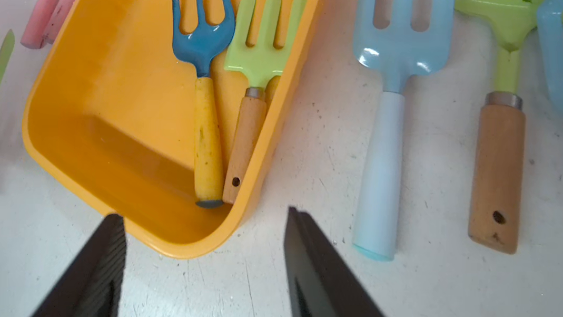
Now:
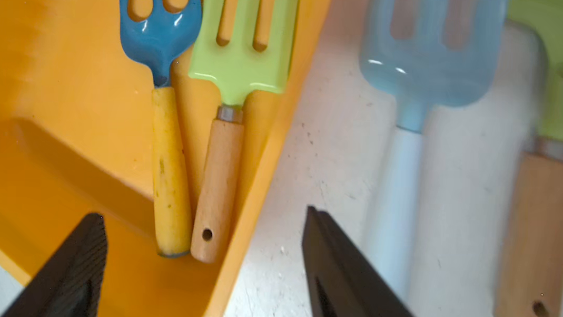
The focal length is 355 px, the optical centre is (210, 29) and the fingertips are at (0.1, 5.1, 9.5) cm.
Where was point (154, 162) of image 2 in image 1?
[195, 132]
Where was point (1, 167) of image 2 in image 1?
[75, 146]
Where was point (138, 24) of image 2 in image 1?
[185, 36]
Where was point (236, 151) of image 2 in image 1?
[260, 118]
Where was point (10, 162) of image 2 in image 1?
[81, 144]
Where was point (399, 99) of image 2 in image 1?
[383, 73]
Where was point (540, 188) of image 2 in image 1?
[492, 126]
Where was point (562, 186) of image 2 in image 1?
[509, 123]
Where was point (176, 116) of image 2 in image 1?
[213, 98]
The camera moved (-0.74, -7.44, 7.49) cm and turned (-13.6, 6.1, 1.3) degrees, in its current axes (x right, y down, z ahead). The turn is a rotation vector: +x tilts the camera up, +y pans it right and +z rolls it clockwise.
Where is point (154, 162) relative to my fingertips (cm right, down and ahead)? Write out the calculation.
Match in image 1: (195, 132)
Lens distortion: small
With the camera's turn undone = (195, 132) rotated by (13.6, -6.1, -1.3) degrees = (159, 46)
Shift in y = 46 - 162 = -116 px
Pixels from centre = 46 - 29 = 17 px
Depth = (focal length × move down - pixels from centre × move ahead) / shift = (355 × (-7.44) - 17 × 7.49) / (-116) = (-2641.2 - 127.33) / (-116) = -2768.53 / (-116) = 23.9 cm
Right of the camera ≈ -3.7 cm
Down from the camera ≈ 8.3 cm
Offset = (right, down, depth) - fingertips = (-3.7, 8.3, 23.9) - (0.1, 5.1, 9.5) = (-3.8, 3.2, 14.4) cm
Would the fingertips close on that exact spot? no
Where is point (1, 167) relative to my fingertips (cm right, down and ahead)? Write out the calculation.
Match in image 1: (75, 146)
Lens distortion: small
With the camera's turn undone = (75, 146) rotated by (13.6, -6.1, -1.3) degrees = (39, 64)
Shift in y = 64 - 167 = -103 px
Pixels from centre = 64 - 29 = 35 px
Depth = (focal length × move down - pixels from centre × move ahead) / shift = (355 × (-7.44) - 35 × 7.49) / (-103) = (-2641.2 - 262.15) / (-103) = -2903.35 / (-103) = 28.2 cm
Right of the camera ≈ -16.5 cm
Down from the camera ≈ 10.2 cm
Offset = (right, down, depth) - fingertips = (-16.5, 10.2, 28.2) - (0.1, 5.1, 9.5) = (-16.6, 5.1, 18.7) cm
Would the fingertips close on that exact spot? no
